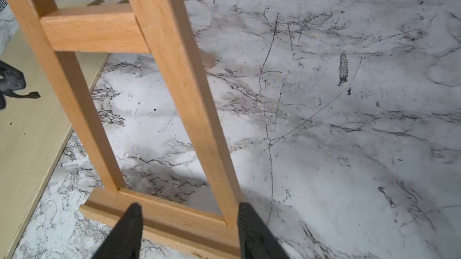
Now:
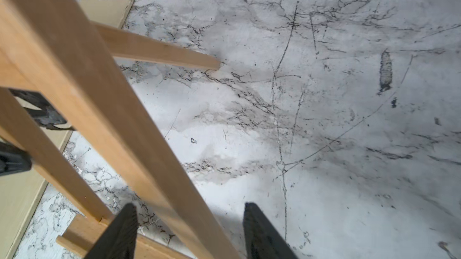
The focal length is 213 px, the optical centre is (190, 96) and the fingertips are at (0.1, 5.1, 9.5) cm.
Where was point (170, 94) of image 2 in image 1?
[171, 87]
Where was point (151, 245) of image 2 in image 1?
[167, 203]
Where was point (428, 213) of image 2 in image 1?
[372, 168]
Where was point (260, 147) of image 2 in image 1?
[250, 127]
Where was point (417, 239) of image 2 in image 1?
[365, 186]
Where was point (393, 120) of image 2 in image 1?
[349, 104]
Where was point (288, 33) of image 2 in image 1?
[270, 38]
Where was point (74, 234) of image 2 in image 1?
[94, 202]
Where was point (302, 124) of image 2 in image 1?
[283, 109]
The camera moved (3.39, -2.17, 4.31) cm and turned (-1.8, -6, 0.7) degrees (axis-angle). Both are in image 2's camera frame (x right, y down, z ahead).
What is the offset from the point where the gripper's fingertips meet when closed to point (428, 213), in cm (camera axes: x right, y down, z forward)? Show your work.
Same point in image 1: (372, 168)
Lens distortion: small
Without the rotation = (372, 168) rotated by (1.8, 6, -0.7) degrees = (413, 165)
Disparity in y = 165 - 213 = -48 px
Pixels from centre = 165 - 96 = 69 px
Depth = (focal length * move down - pixels from centre * move ahead) / disparity = (213 * (-2.17) - 69 * 4.31) / (-48) = (-462.21 - 297.39) / (-48) = -759.6 / (-48) = 15.8 cm
Right of the camera ~ 17.7 cm
Down from the camera ~ 8.1 cm
From the fingertips = (right, down, depth) - fingertips = (17.7, 8.1, 15.8) - (0.1, 5.1, 9.5) = (17.6, 3.0, 6.3) cm
Between the fingers? no
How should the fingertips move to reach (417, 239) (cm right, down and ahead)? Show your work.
Same point in image 1: (365, 186)
Lens distortion: small
Without the rotation = (365, 186) rotated by (1.8, 6, -0.7) degrees = (404, 184)
Disparity in y = 184 - 239 = -55 px
Pixels from centre = 184 - 96 = 88 px
Depth = (focal length * move down - pixels from centre * move ahead) / disparity = (213 * (-2.17) - 88 * 4.31) / (-55) = (-462.21 - 379.28) / (-55) = -841.49 / (-55) = 15.3 cm
Right of the camera ~ 16.3 cm
Down from the camera ~ 9.6 cm
From the fingertips = (right, down, depth) - fingertips = (16.3, 9.6, 15.3) - (0.1, 5.1, 9.5) = (16.2, 4.5, 5.8) cm
Between the fingers? no
